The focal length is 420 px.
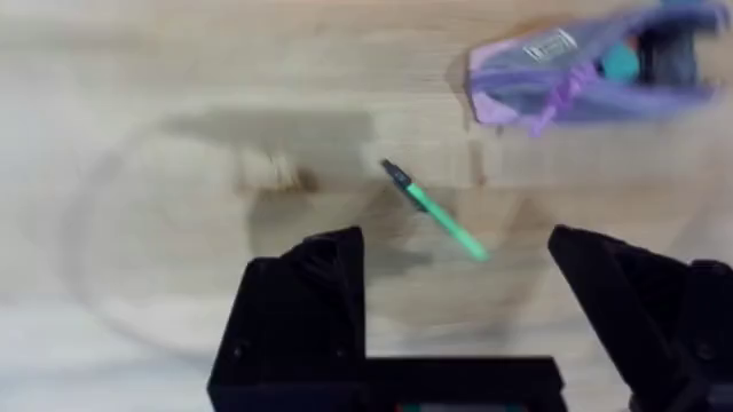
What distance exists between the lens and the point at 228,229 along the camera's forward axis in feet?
1.184

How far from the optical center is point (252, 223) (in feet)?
1.200

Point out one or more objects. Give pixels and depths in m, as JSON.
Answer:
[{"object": "green pen", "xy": [435, 214], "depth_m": 0.399}]

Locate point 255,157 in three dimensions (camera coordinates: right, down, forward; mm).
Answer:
(-93, -46, 362)

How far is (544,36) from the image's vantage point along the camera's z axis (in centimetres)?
37.3

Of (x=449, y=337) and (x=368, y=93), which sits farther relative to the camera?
(x=449, y=337)

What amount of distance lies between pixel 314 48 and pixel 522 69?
0.583ft

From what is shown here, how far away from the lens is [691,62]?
0.401 metres

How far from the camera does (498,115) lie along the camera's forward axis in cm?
38.9

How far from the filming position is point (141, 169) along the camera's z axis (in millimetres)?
340

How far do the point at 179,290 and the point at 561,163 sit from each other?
1.285ft

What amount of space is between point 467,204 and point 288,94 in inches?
7.92

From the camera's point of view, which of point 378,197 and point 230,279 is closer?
point 230,279

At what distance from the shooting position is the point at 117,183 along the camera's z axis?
1.105 ft

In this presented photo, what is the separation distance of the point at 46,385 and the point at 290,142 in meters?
0.279

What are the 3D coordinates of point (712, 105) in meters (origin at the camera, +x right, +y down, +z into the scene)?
(0.400, -0.119, 0.477)

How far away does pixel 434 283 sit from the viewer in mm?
415
